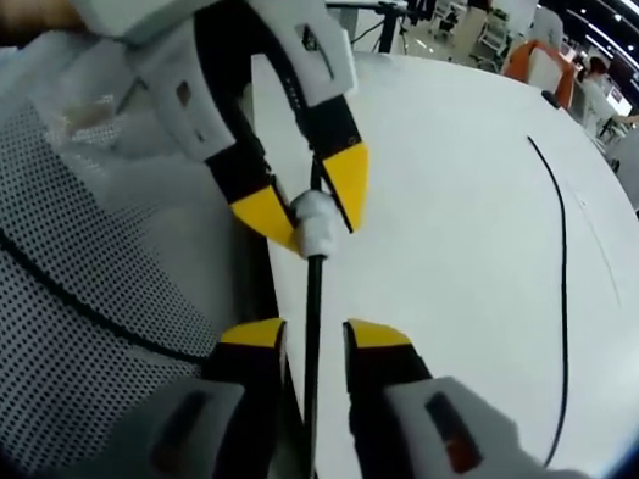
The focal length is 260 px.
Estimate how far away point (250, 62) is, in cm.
44.8
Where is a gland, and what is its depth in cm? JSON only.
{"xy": [316, 224], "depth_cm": 11.9}
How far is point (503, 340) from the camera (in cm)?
18.1
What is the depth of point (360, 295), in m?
0.21
